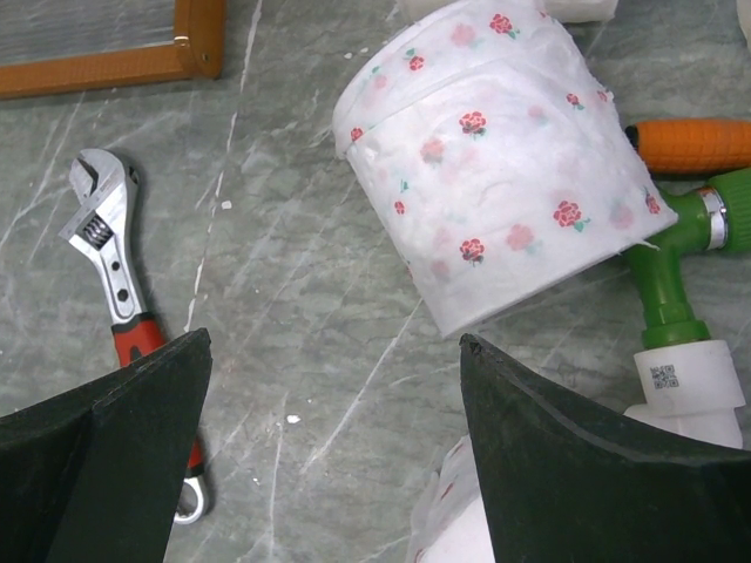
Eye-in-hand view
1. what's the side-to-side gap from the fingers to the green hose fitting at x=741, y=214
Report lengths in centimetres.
Right: 18.0 cm.
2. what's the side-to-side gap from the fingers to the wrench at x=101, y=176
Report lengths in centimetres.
Left: 16.3 cm.
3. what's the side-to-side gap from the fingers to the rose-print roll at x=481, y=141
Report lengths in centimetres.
Right: 5.4 cm.
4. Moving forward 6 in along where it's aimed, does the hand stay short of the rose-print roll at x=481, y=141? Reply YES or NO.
NO.
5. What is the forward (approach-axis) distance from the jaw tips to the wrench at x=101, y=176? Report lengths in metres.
0.191 m.
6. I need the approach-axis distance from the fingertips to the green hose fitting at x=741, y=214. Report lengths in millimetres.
87 mm.
